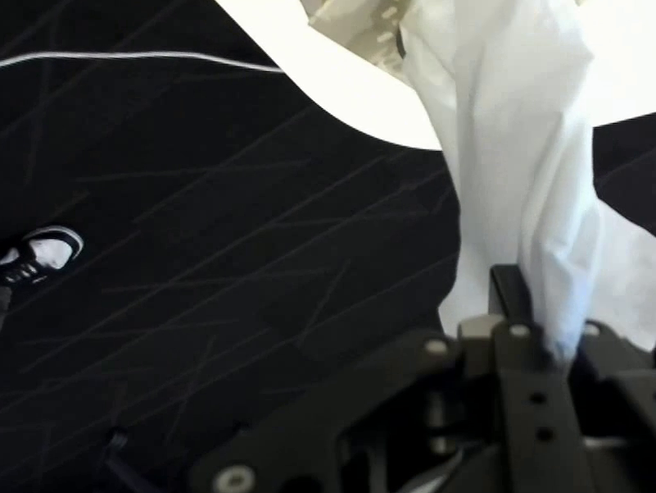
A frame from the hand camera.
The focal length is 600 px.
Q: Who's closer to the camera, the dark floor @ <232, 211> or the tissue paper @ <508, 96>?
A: the tissue paper
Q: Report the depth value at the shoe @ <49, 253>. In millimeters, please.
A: approximately 1498 mm
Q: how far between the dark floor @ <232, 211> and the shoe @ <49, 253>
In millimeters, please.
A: approximately 424 mm
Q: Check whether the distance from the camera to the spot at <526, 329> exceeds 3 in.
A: yes
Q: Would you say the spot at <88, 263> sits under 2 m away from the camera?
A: yes
